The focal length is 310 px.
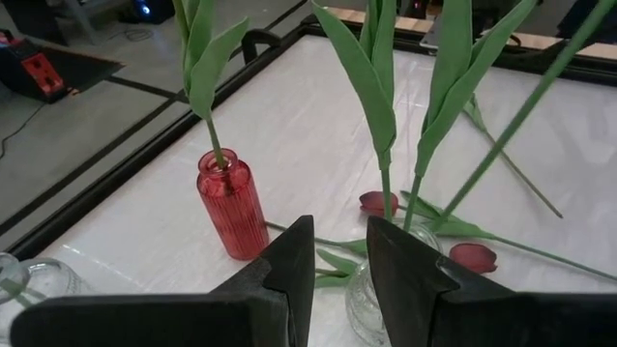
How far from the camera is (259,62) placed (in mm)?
659

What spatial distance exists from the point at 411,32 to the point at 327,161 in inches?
17.34

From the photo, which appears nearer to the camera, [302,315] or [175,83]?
[302,315]

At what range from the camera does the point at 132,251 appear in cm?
37.5

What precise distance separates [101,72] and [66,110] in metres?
0.481

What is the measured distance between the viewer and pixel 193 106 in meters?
0.211

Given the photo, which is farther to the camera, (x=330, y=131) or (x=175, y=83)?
(x=175, y=83)

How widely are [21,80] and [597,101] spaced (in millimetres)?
2972

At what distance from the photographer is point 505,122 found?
49.9 centimetres

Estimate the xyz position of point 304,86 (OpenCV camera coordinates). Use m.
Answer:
(-0.008, -0.168, 0.606)

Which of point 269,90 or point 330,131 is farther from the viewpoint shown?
point 269,90

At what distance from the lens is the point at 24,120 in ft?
6.791

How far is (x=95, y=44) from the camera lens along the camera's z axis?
9.276ft

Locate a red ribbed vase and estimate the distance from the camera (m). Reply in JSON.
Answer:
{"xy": [232, 205], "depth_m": 0.292}

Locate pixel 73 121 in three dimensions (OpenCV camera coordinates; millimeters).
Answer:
(-1538, -341, 2042)

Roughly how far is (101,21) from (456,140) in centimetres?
377.3

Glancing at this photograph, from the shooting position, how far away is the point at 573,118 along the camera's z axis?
1.618 feet

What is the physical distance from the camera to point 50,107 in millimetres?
2164
